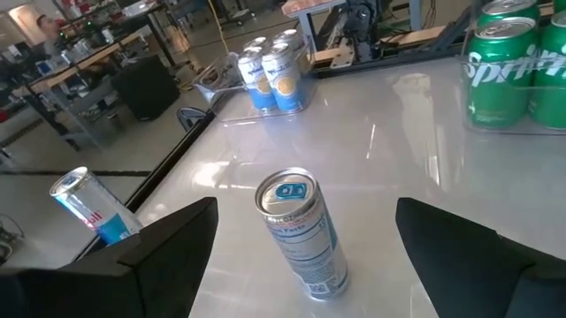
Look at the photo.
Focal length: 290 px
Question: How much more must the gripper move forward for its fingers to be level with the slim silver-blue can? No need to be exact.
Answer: Measured along the approach axis, the fingertips are short of the slim silver-blue can by 9 centimetres.

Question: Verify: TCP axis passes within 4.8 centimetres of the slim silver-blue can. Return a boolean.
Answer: False

